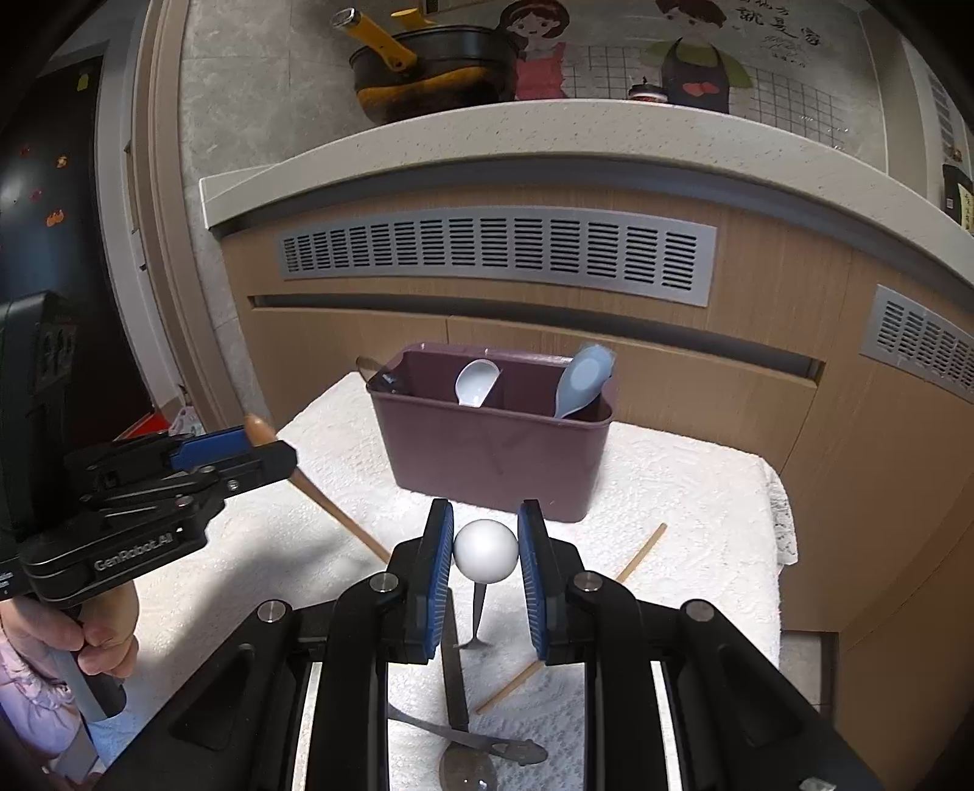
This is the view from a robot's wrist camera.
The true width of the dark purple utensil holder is 0.174 metres.
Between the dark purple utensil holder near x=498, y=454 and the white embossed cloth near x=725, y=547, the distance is 0.209 metres.
